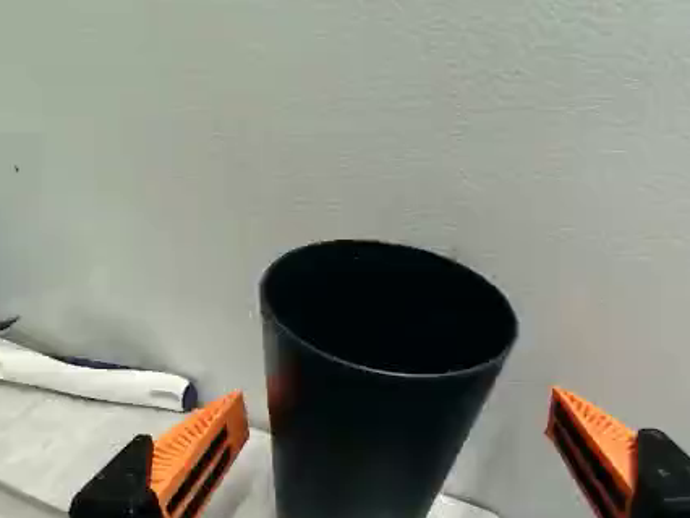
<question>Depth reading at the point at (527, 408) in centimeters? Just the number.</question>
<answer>19.5</answer>
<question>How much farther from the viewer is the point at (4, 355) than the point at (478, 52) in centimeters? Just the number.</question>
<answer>13.0</answer>
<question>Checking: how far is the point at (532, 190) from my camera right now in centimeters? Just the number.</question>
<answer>16.1</answer>
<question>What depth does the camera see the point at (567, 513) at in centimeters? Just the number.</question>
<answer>20.7</answer>
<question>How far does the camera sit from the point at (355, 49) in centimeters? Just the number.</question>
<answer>17.1</answer>
